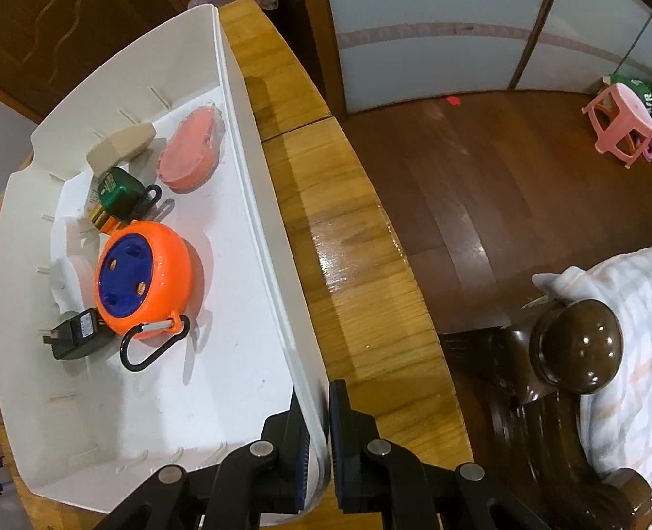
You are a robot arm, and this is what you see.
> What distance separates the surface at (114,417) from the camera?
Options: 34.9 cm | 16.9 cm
16.9 cm
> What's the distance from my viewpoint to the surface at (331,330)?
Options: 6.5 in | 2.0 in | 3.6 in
6.5 in
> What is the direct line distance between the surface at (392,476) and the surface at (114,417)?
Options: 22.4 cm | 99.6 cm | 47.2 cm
22.4 cm
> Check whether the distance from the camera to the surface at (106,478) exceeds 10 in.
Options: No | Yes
No
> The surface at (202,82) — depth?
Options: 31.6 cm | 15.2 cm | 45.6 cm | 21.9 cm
21.9 cm
